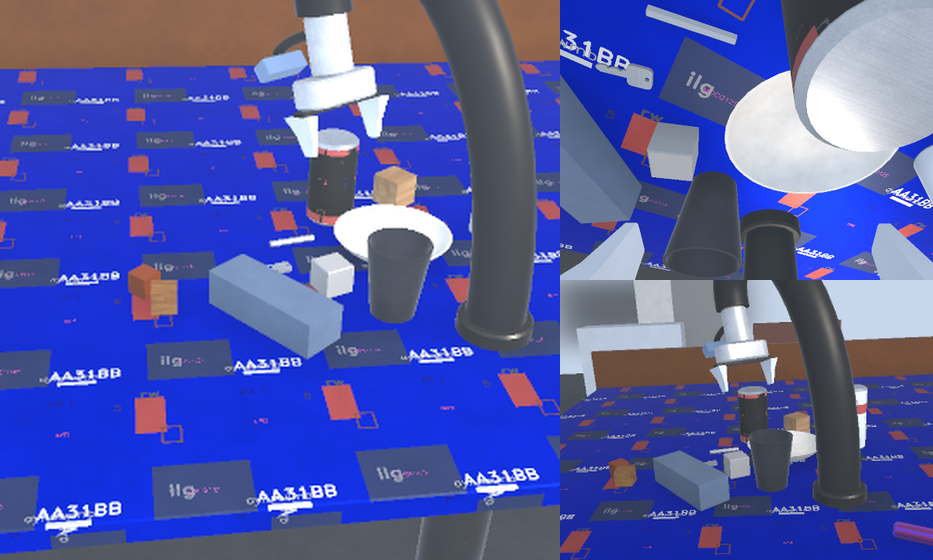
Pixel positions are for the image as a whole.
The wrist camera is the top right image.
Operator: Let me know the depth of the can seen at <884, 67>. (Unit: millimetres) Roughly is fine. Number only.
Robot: 86
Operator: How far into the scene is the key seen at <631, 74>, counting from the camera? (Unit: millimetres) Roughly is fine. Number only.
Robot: 231
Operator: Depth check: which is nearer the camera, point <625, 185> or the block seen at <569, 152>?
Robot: block seen at <569, 152>
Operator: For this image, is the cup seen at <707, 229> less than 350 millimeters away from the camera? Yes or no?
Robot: yes
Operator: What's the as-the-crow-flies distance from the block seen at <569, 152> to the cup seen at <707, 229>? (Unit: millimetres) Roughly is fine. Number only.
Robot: 135
